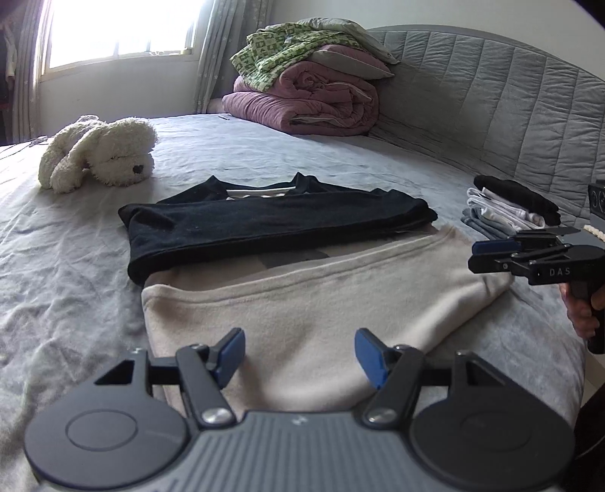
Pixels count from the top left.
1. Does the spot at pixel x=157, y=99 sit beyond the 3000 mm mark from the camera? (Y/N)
N
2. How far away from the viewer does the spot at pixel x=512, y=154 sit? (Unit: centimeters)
68.9 cm
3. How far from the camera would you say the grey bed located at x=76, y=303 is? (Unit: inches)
6.6 in
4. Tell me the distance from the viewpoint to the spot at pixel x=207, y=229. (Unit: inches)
10.6 in
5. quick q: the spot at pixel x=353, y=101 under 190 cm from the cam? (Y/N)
Y
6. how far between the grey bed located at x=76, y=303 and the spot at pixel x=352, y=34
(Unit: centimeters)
125.5 cm
